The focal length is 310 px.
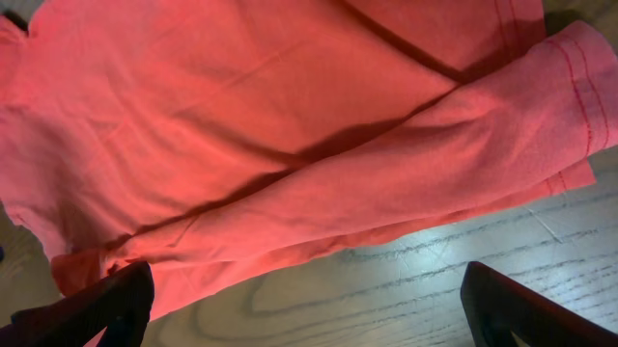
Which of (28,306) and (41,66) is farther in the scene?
(28,306)

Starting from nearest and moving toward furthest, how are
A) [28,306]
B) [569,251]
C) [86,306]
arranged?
[86,306] < [569,251] < [28,306]

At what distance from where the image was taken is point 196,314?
36.2 centimetres

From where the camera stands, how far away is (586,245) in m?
0.178

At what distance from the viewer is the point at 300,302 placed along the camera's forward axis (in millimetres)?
286

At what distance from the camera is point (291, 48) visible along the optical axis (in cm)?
22.1

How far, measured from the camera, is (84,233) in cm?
42.4

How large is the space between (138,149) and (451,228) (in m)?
0.302

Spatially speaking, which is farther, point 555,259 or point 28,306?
point 28,306

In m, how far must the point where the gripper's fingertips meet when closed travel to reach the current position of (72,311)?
0.057

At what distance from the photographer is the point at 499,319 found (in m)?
0.079

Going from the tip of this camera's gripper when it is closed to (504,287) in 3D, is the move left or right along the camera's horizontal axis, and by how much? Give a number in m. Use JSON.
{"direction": "right", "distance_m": 0.049}

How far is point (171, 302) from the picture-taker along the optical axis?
1.103 feet

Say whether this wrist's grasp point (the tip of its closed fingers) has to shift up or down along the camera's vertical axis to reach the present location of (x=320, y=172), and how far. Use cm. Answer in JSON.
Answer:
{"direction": "up", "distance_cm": 3.5}

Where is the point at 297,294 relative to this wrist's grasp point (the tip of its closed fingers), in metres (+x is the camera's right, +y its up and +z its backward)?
(-0.007, -0.077, -0.190)

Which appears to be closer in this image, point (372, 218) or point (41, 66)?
point (372, 218)

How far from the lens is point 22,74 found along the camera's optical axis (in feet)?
1.255

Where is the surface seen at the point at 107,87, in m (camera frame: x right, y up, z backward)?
(-0.204, 0.088, -0.320)

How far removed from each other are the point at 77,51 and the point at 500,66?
385mm

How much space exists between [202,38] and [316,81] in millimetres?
107

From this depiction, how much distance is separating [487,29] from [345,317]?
23.6 centimetres

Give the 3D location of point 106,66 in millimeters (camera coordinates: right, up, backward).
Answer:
(-200, 106, -312)

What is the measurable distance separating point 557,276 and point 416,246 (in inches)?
3.25

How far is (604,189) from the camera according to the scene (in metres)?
0.168

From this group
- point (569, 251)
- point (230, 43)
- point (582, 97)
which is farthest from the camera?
point (230, 43)

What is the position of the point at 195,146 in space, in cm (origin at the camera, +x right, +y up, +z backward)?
(-10.2, 2.3, -28.8)

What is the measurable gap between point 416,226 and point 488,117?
0.084m
